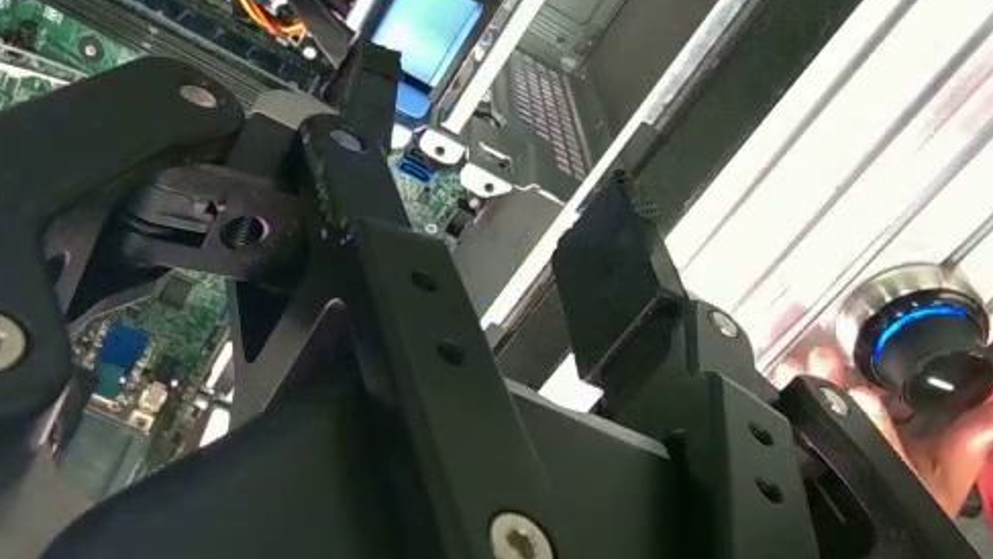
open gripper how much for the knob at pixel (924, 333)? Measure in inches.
2.7 inches
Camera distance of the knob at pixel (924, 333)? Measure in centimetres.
40.0 centimetres
